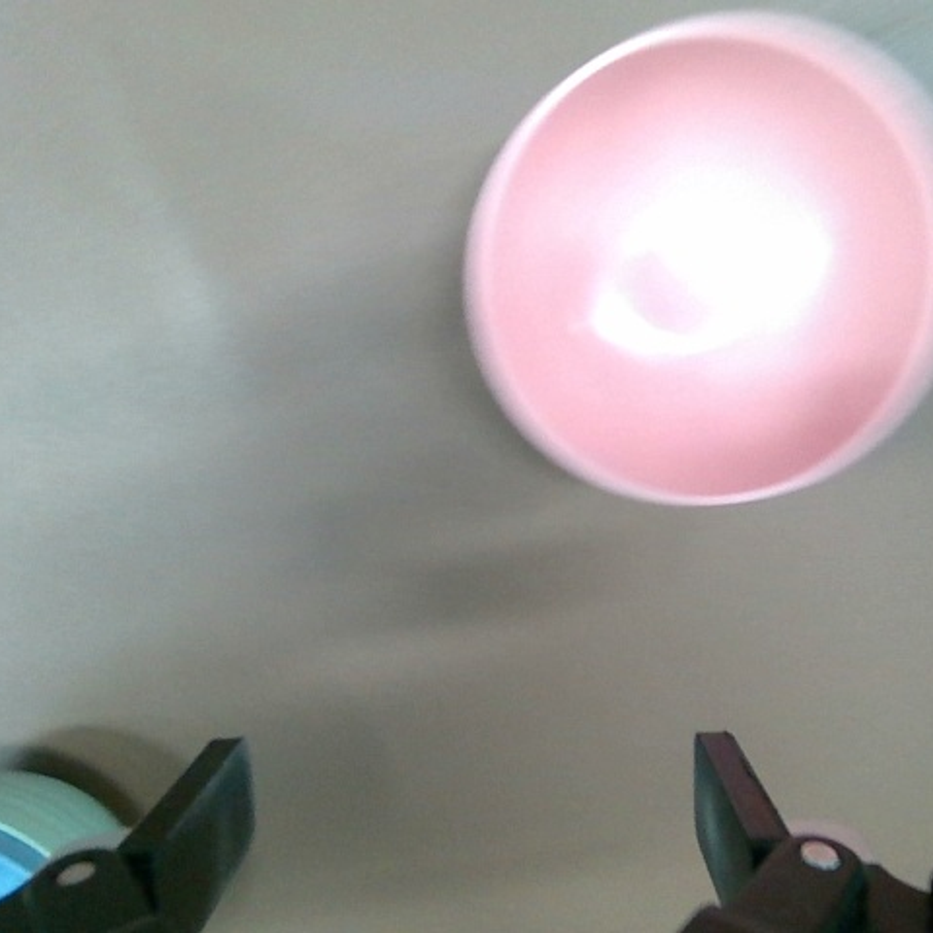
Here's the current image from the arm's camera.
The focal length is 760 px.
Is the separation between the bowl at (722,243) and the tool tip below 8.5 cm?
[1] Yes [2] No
2
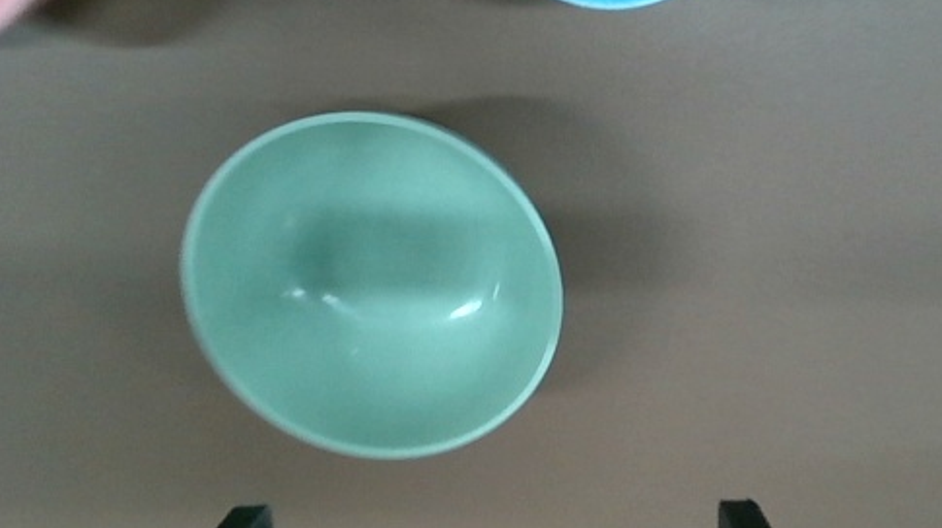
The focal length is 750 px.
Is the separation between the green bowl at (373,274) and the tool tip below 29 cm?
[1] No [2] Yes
2
